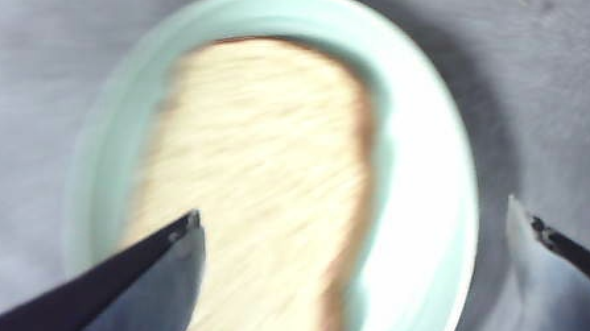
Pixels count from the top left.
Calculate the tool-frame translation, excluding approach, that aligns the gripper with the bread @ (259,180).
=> Left by 4.4 cm, down by 5.0 cm.
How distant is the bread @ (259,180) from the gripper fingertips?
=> 13.4 cm.
